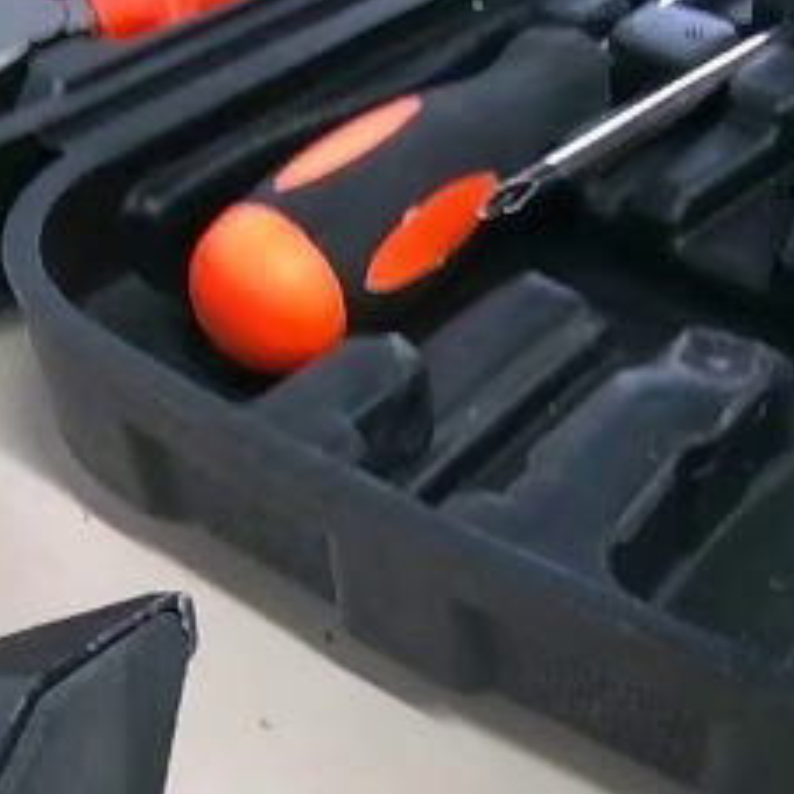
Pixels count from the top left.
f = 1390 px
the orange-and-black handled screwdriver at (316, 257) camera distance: 16.9 cm
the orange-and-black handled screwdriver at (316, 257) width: 2.3 cm
